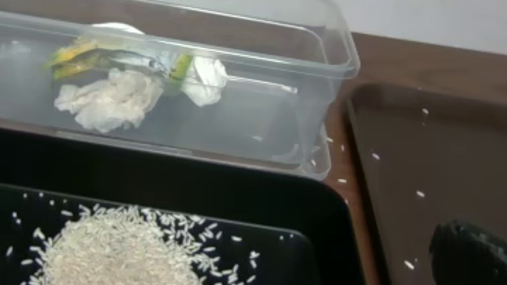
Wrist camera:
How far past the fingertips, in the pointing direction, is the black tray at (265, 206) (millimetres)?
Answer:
171
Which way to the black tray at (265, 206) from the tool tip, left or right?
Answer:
right
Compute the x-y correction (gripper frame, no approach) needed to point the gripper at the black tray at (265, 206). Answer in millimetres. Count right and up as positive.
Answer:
35, -139
